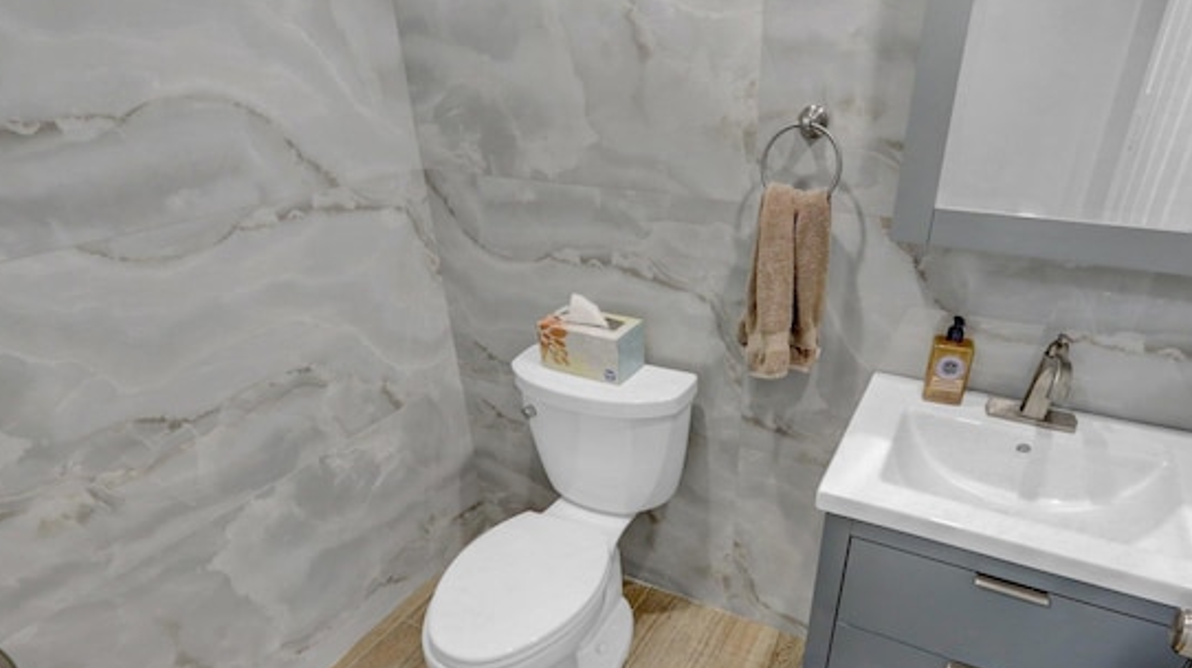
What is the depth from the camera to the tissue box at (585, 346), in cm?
146.4
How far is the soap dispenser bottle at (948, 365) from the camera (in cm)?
123.0
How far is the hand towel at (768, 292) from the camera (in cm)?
124.5
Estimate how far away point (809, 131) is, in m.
1.181
